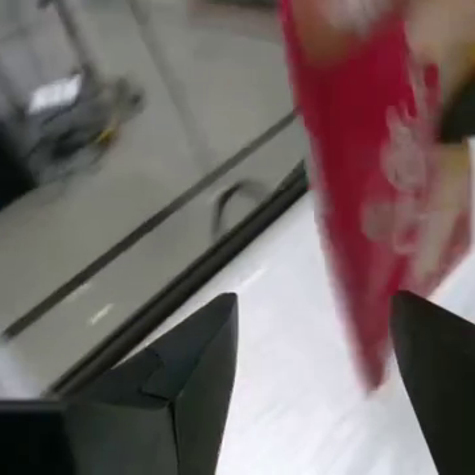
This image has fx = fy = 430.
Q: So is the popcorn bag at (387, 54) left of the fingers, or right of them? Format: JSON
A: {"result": "right"}
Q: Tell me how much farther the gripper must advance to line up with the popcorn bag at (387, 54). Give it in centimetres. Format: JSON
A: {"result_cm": 4.6}
